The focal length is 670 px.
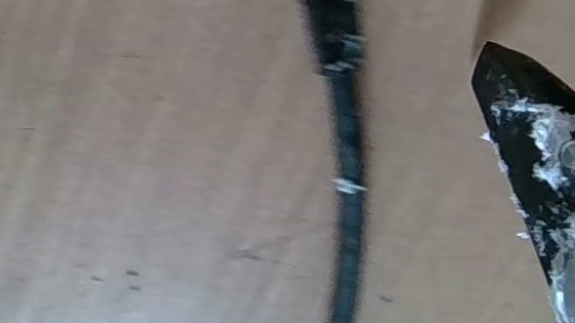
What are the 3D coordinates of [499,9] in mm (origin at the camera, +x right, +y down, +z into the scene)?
(42, -31, 141)

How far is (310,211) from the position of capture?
15.6 centimetres

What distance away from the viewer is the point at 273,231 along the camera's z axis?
0.512 ft

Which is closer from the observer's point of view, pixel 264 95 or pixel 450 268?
pixel 264 95

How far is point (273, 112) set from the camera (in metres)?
0.14

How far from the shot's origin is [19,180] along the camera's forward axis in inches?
5.41

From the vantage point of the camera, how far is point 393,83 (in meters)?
0.14

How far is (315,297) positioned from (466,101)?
2.31 inches

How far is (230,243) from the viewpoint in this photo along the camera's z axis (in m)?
0.15

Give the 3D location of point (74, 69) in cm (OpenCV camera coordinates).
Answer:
(-4.4, -1.9, 12.9)

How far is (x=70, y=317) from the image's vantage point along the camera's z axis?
0.16 m

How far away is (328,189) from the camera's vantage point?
0.505ft

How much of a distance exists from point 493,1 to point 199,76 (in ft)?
0.20

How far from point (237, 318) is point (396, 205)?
0.05 meters

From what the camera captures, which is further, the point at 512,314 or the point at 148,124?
the point at 512,314

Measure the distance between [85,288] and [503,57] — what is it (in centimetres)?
10.2
